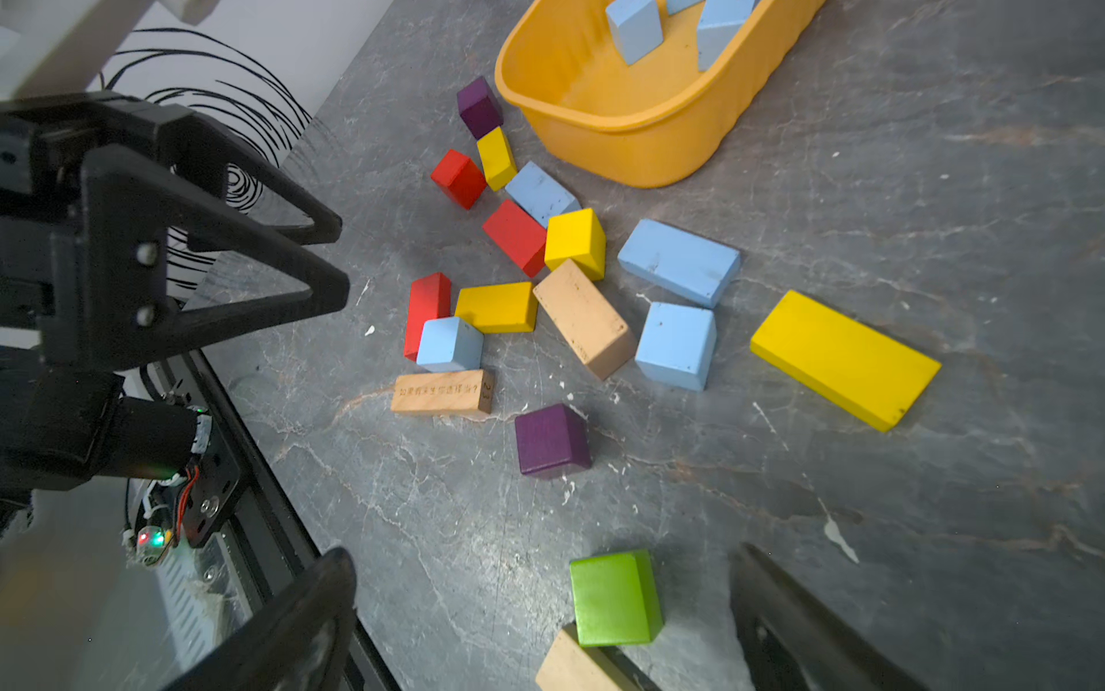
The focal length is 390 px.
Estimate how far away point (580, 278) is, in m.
0.219
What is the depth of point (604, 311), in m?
0.205
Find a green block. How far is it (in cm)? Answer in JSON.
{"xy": [619, 617], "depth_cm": 15.4}
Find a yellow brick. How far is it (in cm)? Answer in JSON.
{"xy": [872, 375], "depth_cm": 15.8}
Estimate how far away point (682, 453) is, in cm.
19.2
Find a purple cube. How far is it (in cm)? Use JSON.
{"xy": [550, 430], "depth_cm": 19.5}
